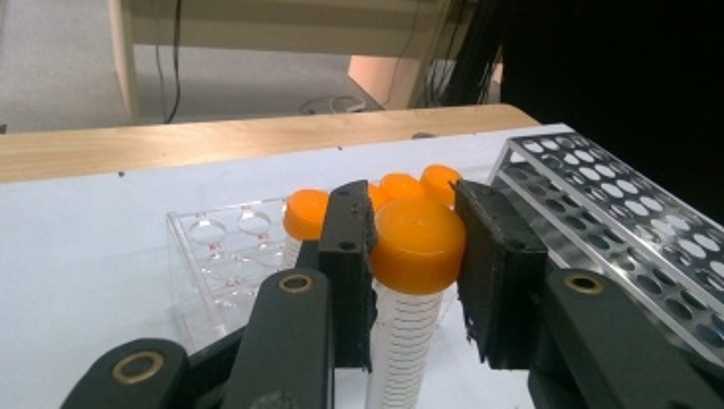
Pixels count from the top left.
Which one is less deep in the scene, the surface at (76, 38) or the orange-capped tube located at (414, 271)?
the orange-capped tube located at (414, 271)
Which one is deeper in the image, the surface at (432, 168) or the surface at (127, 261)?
the surface at (127, 261)
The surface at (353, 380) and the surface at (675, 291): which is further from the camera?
the surface at (675, 291)
